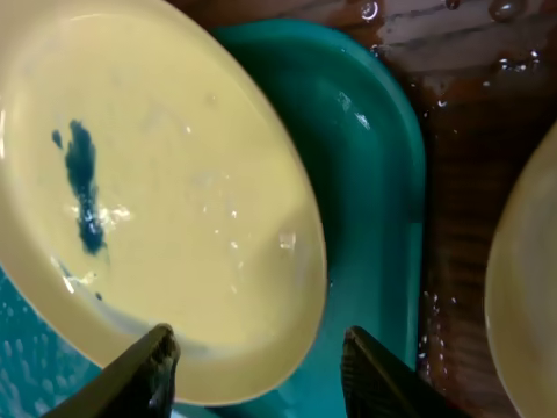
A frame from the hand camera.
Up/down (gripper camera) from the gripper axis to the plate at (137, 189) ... Up
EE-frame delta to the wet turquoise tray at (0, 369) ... 0.209 m to the left; 0.175 m down; 0.148 m forward
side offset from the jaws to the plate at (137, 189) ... 0.051 m to the left
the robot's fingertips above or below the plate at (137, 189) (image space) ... Below
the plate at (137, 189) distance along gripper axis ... 0.078 m
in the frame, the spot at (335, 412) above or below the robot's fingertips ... Below
